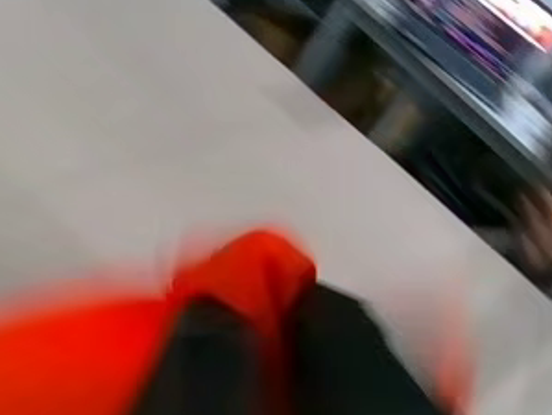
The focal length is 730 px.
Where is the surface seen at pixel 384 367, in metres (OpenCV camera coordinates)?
(0.011, 0.017, 0.076)

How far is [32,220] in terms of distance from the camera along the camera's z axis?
1.055ft

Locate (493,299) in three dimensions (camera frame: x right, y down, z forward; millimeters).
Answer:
(173, 75, 599)

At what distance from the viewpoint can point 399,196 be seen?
649mm

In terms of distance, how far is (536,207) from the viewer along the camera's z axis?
84.9 centimetres

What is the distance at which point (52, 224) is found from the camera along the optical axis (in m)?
0.33

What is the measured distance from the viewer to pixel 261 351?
82 mm

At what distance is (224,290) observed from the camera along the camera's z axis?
3.71 inches

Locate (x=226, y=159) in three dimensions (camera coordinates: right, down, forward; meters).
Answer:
(-0.034, -0.031, 0.488)

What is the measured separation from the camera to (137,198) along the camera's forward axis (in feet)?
1.27

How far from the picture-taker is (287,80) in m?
0.70

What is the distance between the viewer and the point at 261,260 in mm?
101

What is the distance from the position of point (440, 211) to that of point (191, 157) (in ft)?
1.05
